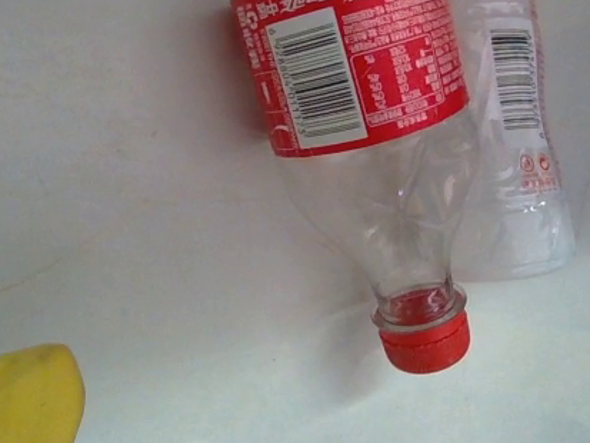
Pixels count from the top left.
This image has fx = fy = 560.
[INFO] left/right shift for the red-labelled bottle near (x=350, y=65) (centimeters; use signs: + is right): -0.2
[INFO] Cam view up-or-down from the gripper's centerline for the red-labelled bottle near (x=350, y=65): up
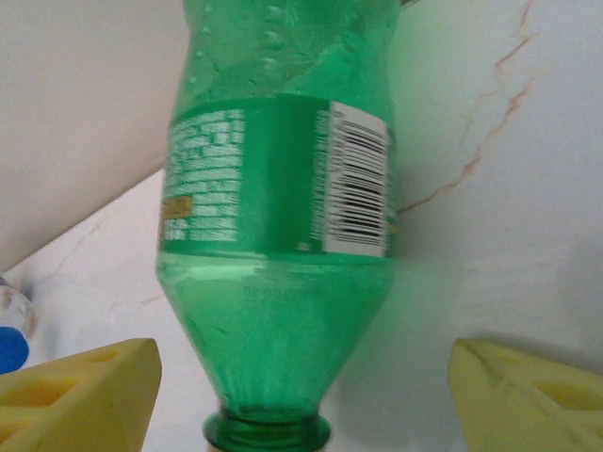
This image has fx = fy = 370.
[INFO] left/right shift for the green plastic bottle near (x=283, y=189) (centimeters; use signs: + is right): -0.5
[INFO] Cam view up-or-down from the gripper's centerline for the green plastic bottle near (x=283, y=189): up
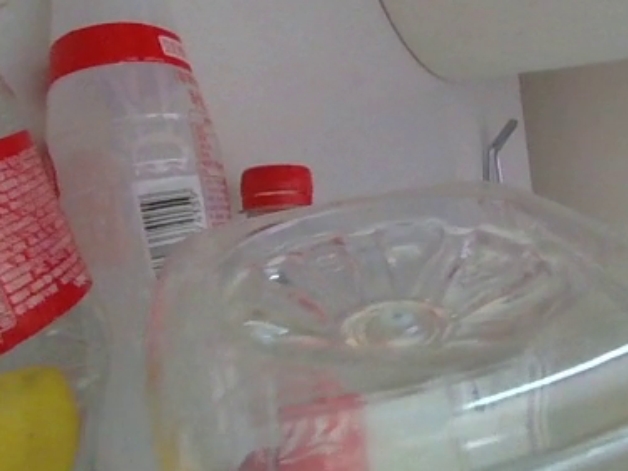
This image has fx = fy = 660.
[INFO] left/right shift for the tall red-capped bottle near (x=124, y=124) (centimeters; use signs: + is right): -8.4
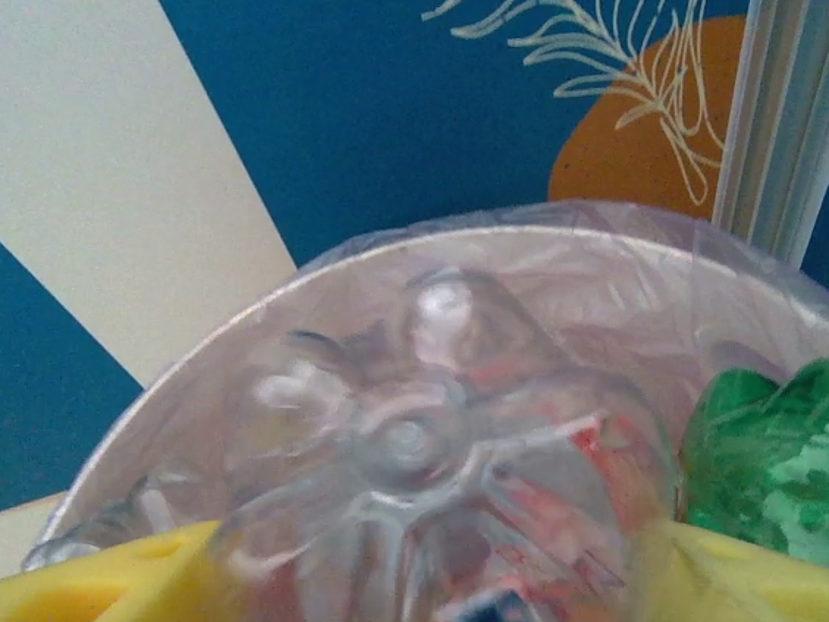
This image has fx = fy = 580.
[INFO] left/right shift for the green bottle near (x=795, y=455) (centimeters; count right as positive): 7.1
